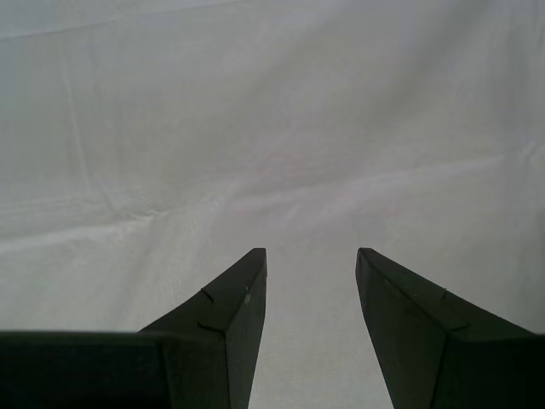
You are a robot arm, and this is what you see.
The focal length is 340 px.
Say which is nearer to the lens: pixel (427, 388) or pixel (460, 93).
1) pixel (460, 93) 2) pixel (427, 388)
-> 2
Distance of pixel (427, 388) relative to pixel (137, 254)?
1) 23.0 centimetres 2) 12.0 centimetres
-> 1
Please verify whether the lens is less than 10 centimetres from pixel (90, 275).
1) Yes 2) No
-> 2
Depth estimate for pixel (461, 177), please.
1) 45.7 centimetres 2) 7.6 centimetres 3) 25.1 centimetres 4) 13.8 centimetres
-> 3
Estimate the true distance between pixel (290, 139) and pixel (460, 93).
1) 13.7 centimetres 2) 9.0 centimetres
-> 1
